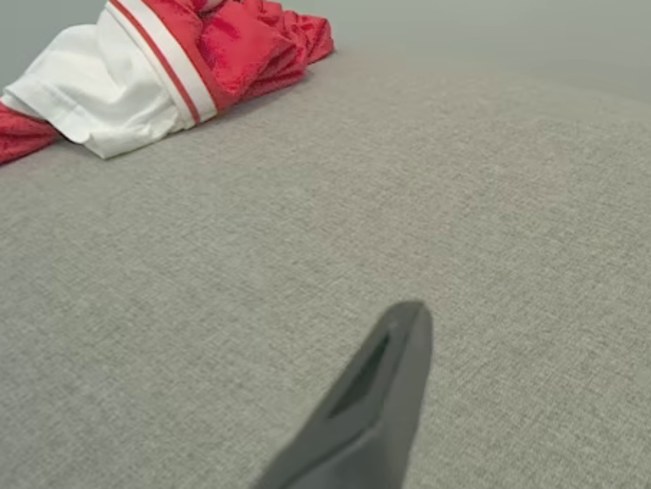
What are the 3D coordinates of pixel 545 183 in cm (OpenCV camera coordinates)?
(9.5, -2.8, 30.4)

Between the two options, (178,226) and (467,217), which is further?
(178,226)

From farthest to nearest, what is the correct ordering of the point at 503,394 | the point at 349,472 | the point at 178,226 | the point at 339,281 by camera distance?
the point at 178,226
the point at 339,281
the point at 503,394
the point at 349,472

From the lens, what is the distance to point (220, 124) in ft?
1.437

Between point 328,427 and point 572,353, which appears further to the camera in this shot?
point 572,353

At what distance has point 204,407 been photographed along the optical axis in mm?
244

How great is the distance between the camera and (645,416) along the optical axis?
0.613 feet

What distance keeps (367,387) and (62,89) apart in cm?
39.5

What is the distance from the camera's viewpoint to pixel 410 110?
409 millimetres

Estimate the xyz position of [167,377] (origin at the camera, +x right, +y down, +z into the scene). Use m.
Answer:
(-0.050, 0.045, 0.261)

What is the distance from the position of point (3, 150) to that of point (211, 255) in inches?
7.73

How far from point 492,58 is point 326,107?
1.404 feet

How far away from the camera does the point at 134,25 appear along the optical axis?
440 millimetres

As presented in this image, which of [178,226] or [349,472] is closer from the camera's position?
[349,472]

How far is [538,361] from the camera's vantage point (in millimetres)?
216

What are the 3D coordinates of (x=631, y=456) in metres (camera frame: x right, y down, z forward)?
(0.080, 0.058, 0.177)

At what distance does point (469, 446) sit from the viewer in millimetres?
198

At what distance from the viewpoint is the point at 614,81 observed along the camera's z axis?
26.99 inches

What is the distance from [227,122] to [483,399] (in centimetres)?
27.5

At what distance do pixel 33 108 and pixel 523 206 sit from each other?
0.286m

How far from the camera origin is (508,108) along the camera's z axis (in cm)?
38.9

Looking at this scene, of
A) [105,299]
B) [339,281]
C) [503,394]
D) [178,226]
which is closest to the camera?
[503,394]

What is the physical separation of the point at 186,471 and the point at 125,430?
0.031 m
